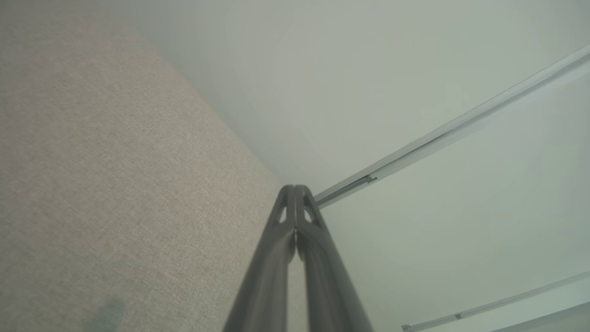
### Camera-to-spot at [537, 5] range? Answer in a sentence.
The scene depth at the spot at [537, 5] is 367 millimeters.

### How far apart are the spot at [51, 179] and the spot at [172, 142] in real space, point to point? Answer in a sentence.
Taking depth into account, the spot at [51, 179] and the spot at [172, 142] are 113 millimeters apart.

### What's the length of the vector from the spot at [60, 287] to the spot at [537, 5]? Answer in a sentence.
The vector from the spot at [60, 287] to the spot at [537, 5] has a length of 707 millimeters.

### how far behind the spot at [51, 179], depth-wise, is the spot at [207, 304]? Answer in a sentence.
Depth-wise, the spot at [207, 304] exceeds the spot at [51, 179] by 48 millimeters.

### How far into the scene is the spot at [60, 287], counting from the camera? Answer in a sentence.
From where the picture was taken, the spot at [60, 287] is about 133 millimeters away.

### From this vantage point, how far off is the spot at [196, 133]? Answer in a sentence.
The distance between the lens and the spot at [196, 133] is 299 millimeters.

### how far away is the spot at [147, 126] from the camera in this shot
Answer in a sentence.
From the lens, the spot at [147, 126] is about 240 millimeters away.

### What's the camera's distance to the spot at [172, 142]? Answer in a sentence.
The spot at [172, 142] sits 256 millimeters from the camera.

